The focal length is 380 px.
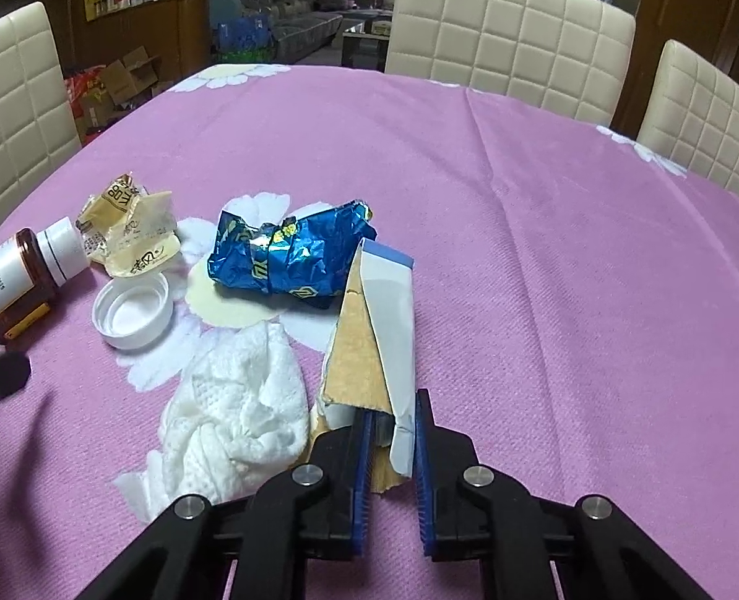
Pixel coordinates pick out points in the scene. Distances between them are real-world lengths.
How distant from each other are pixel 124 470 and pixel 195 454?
0.05 metres

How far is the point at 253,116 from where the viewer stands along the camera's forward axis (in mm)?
304

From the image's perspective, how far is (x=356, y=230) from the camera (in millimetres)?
143

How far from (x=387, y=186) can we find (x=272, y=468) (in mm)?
187

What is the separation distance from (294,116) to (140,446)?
287 millimetres

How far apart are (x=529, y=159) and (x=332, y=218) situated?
229 mm

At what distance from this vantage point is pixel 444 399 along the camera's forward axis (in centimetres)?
14.0

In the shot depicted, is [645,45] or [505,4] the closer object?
[505,4]

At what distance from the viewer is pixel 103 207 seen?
0.16 m

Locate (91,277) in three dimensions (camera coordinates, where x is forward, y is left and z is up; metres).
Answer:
(0.166, 0.150, 0.013)

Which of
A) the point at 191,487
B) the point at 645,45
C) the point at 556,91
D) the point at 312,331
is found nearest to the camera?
the point at 191,487

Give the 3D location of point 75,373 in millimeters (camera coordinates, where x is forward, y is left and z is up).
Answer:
(130, 131, -31)

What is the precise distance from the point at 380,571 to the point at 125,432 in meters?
0.10

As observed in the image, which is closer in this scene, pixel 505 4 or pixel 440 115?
pixel 440 115

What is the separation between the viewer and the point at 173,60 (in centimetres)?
160.1

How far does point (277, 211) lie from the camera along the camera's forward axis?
20.9 centimetres

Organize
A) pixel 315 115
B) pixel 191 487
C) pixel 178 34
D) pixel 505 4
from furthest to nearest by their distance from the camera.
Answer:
pixel 178 34 → pixel 505 4 → pixel 315 115 → pixel 191 487

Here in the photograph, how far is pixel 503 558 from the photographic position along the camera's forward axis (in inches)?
2.01

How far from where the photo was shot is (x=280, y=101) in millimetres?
333

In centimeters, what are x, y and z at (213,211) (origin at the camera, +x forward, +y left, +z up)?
(20.6, 9.2, 5.2)

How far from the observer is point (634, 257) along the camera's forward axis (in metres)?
0.22

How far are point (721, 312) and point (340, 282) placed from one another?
27.6 cm

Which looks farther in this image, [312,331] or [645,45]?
[645,45]
